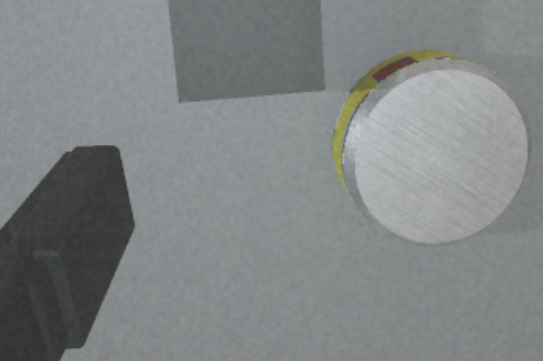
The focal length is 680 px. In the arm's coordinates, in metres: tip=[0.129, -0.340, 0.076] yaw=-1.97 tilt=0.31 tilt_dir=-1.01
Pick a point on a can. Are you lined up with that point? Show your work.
Can: at (432, 147)
Where the gripper would land: (288, 84)
Offset right in the image ≈ 0.061 m
Offset up in the image ≈ -0.034 m
Image right, in the arm's axes = (cos(yaw), sin(yaw)) = (cos(-1.97), sin(-1.97)) = (-0.389, -0.921)
Image up, in the arm's axes = (-sin(yaw), cos(yaw)) = (0.921, -0.389)
Move = offset right · image right + offset up · image up = 0.061 · (-0.389, -0.921) + (-0.034) · (0.921, -0.389) = (-0.055, -0.043) m
New position = tip + move = (0.129, -0.340) + (-0.055, -0.043) = (0.074, -0.383) m
Length of the move = √((-0.055)² + (-0.043)²) = 0.070 m
Lined up (within 0.02 m)? 0.070 ≥ 0.02, so no
